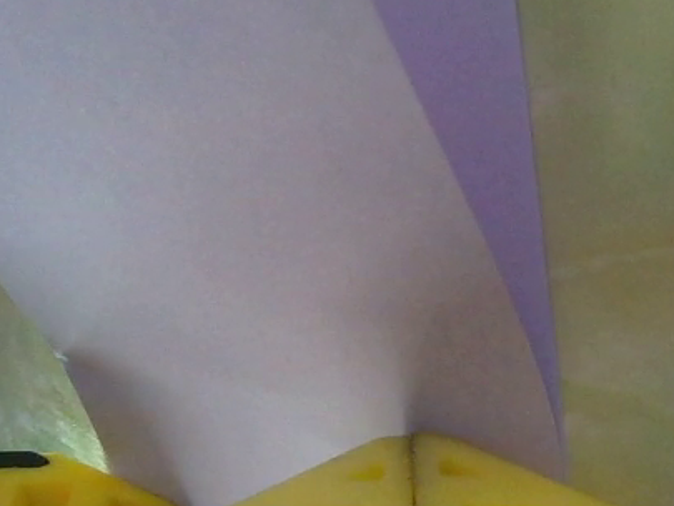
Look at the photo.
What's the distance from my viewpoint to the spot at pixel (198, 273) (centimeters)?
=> It's about 11.1 cm away.
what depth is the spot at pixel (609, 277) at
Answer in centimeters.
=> Depth: 7.1 cm.
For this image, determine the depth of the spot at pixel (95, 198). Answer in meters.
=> Maybe 0.120 m.
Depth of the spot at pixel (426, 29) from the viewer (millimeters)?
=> Around 74 mm.
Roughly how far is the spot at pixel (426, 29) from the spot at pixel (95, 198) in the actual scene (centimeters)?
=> That's roughly 7.2 cm.
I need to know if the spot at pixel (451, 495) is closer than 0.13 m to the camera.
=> Yes
